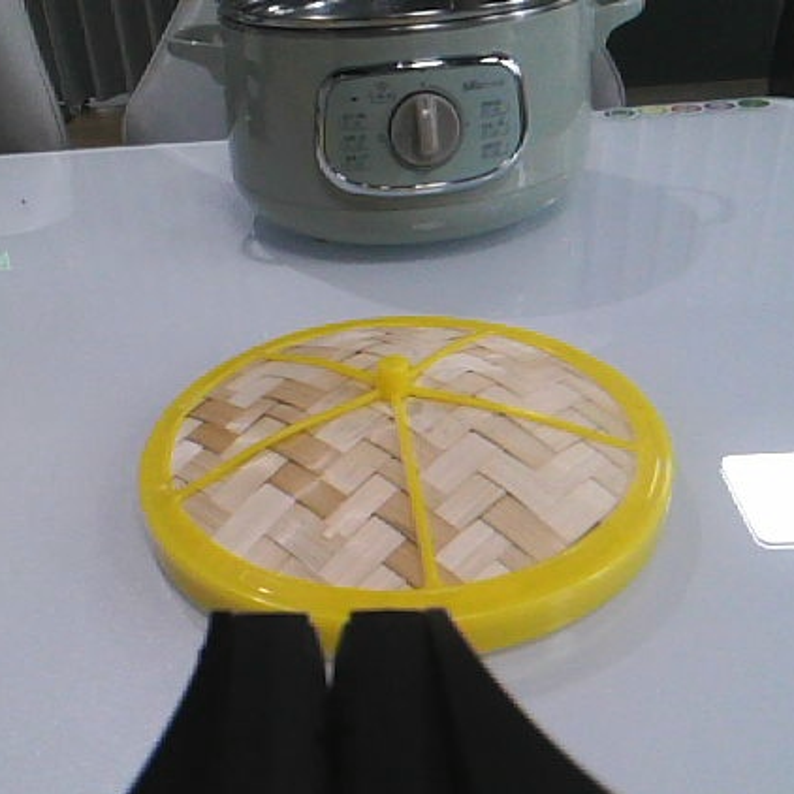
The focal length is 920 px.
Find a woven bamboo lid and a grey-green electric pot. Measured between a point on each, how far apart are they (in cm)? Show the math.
Woven bamboo lid: pixel (469, 469), depth ≈ 34.6 cm
Grey-green electric pot: pixel (394, 121), depth ≈ 52.3 cm
Gap across the image ≈ 18.9 cm
Depth gap = 52.3 - 34.6 = 17.7 cm
Total distance = √(gap across the image² + depth gap²) = √(18.9² + 17.7²) = 25.9 cm
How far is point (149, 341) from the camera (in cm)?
52.9
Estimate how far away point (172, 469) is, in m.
0.383
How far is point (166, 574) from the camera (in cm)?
36.2
